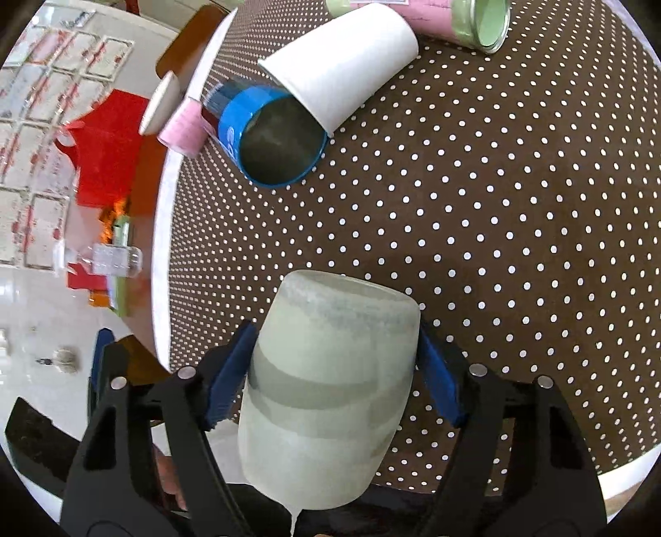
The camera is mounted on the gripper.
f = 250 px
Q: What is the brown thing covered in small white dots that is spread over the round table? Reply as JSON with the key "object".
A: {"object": "tablecloth"}
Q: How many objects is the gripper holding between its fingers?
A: Just one
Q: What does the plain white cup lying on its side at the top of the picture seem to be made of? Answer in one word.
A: Paper
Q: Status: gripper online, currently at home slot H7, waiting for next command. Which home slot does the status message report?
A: Slot H7
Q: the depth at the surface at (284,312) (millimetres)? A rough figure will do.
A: 91
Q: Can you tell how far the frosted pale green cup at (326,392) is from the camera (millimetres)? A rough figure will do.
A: 78
